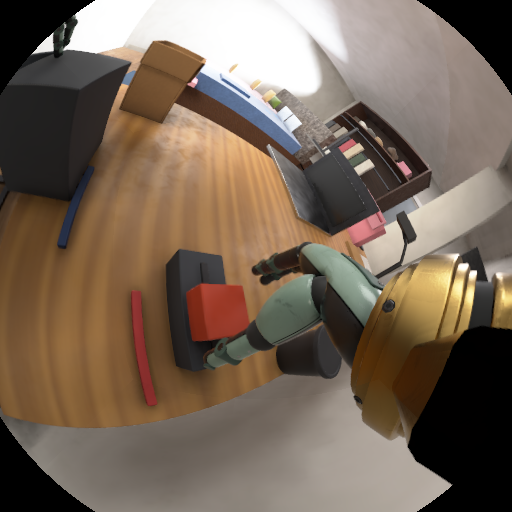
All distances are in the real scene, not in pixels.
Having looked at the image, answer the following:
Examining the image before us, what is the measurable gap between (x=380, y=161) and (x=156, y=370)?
4135 mm

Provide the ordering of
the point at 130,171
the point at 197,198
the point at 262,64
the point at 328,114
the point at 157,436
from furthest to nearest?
the point at 328,114 > the point at 262,64 > the point at 157,436 > the point at 197,198 > the point at 130,171

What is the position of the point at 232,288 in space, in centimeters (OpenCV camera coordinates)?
(-2.3, 3.2, 17.5)

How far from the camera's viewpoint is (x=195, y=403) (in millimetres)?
161

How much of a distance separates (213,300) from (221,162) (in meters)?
0.38

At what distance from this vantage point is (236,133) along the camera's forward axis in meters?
2.40

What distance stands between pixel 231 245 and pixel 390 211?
456.0 cm

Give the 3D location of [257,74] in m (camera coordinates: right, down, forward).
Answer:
(0.041, -4.923, 3.187)

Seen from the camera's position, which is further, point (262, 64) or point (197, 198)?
point (262, 64)

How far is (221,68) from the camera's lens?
249.1 cm

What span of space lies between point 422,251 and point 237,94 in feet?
9.43

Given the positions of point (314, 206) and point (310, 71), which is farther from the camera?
point (310, 71)

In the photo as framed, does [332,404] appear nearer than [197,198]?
No

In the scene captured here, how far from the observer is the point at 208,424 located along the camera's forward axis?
1.702 feet

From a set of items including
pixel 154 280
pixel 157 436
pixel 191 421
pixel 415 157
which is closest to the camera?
pixel 154 280

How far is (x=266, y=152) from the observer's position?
2.88 metres

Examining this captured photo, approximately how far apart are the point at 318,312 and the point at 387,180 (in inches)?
149.64

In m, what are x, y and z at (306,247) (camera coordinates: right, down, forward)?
(0.031, -0.005, 0.110)

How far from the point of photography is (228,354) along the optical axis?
0.312 ft

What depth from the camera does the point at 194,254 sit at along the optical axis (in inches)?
7.85

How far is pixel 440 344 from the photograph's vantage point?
11mm

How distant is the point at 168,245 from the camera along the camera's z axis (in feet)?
0.76

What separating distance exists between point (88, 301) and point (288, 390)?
3.427 ft
